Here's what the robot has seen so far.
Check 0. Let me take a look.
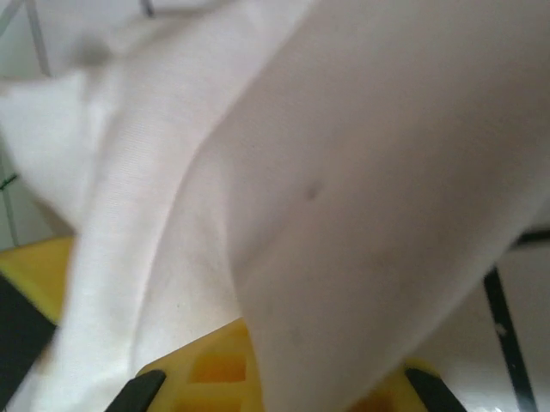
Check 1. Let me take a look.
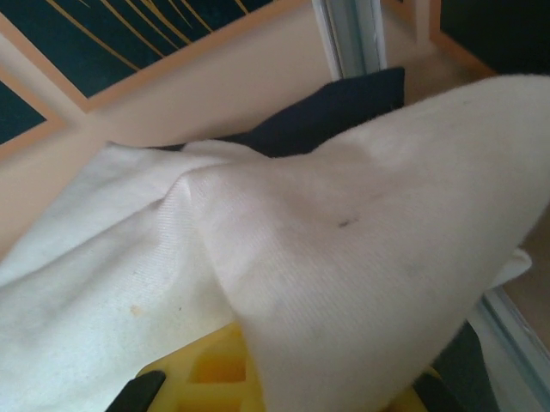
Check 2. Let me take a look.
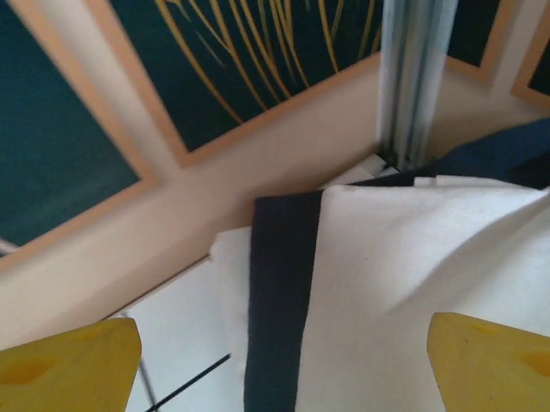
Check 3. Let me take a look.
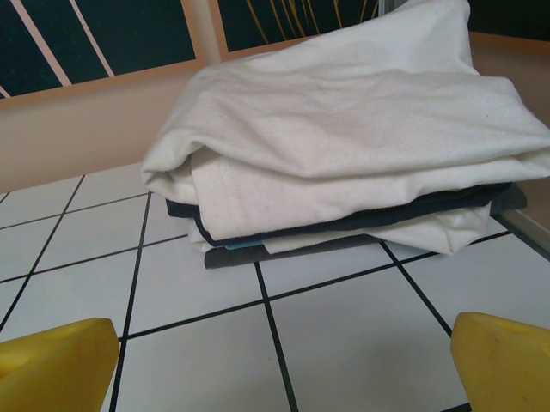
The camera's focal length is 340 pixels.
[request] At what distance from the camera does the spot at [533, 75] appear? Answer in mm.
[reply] 289
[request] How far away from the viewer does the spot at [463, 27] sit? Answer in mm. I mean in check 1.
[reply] 169
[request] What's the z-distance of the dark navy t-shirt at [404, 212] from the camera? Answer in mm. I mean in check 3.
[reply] 190
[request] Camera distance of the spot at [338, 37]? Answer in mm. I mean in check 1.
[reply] 278
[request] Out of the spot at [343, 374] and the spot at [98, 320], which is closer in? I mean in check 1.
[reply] spot at [343, 374]
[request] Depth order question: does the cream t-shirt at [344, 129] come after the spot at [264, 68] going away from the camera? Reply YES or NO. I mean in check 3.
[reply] NO.
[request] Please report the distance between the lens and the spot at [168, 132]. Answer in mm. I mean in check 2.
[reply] 260
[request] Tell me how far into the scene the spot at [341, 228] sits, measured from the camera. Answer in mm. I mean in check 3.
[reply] 199
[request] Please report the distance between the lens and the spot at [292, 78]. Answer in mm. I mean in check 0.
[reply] 105
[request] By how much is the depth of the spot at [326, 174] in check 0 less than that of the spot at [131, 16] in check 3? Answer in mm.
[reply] 298
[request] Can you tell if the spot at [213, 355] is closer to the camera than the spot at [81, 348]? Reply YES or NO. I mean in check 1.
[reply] YES.
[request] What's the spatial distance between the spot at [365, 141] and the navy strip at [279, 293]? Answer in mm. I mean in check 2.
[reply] 244
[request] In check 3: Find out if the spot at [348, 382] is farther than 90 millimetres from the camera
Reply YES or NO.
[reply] YES.
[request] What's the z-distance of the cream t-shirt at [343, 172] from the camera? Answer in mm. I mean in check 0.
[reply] 97
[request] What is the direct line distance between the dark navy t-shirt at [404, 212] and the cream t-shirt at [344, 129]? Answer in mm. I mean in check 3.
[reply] 58
